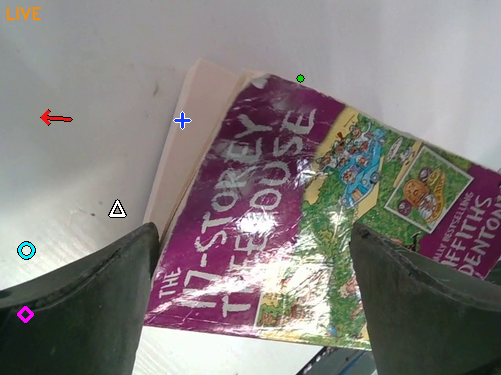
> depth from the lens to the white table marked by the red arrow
Approximately 14.2cm
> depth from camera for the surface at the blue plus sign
Approximately 17.1cm
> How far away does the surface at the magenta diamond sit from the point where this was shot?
Approximately 6.4cm
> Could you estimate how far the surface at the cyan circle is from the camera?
Approximately 15.6cm
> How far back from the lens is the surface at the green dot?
Approximately 20.7cm
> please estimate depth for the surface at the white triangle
Approximately 17.3cm
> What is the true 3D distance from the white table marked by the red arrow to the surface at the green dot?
Approximately 14.0cm
